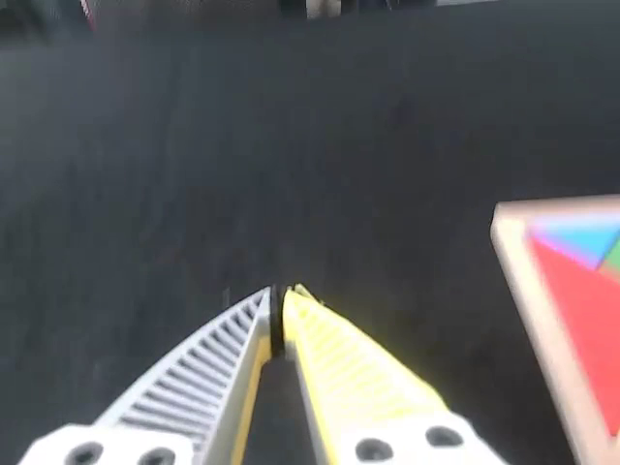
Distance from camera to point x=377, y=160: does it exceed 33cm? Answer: No.
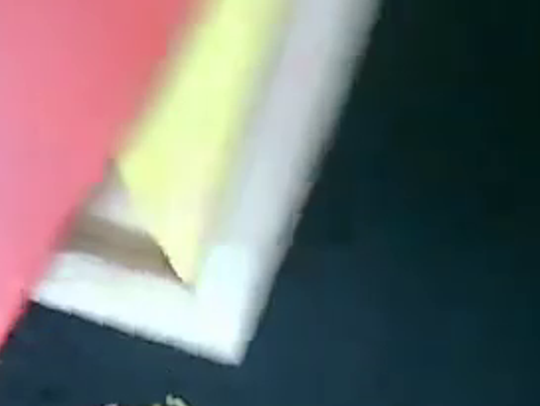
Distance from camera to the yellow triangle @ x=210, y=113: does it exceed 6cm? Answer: Yes.
